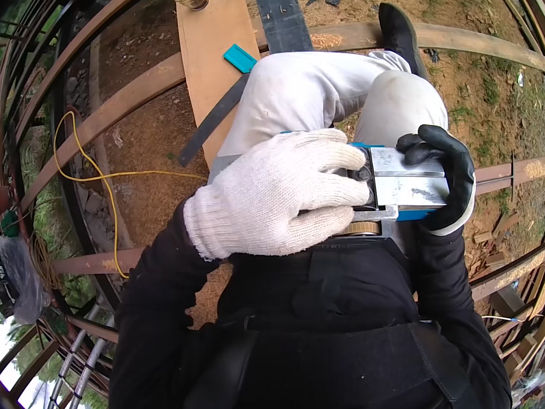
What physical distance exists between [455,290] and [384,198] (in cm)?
20.4

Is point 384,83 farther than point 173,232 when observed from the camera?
Yes

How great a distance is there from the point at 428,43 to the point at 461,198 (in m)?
0.64

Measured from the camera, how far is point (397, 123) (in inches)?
10.42

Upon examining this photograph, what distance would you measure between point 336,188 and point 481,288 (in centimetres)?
103.6

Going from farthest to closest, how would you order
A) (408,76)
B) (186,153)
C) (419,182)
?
(186,153) → (408,76) → (419,182)

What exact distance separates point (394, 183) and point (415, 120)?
0.406 ft

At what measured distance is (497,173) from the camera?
0.50 meters

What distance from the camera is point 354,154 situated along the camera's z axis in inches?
8.01

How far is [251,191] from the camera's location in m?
0.18

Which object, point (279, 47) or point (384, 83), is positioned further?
point (279, 47)

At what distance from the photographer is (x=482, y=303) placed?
1.49 metres

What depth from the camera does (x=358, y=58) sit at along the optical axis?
0.36 meters

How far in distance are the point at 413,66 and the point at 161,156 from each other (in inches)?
67.29

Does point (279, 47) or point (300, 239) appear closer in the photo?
point (300, 239)

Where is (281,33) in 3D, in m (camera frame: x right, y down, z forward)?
(0.011, -0.397, 0.416)

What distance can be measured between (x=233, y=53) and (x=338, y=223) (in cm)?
45.6

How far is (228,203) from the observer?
183 mm

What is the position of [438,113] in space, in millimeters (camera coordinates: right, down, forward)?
(248, -142, 254)

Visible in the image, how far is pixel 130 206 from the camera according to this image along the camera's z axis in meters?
1.78

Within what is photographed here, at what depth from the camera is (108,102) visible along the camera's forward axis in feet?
1.74

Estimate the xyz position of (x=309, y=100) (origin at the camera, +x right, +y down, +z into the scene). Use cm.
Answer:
(5.3, -15.6, 31.2)

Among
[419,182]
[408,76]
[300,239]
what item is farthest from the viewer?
[408,76]
